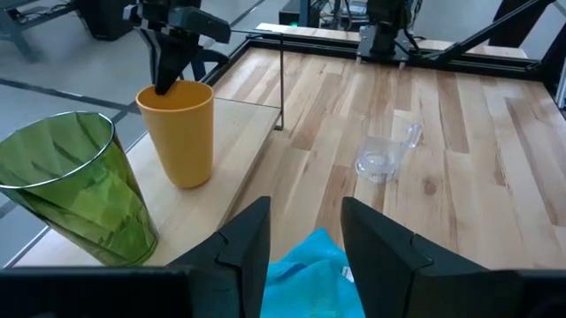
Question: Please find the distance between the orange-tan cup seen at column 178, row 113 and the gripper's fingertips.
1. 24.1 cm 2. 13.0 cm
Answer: 1

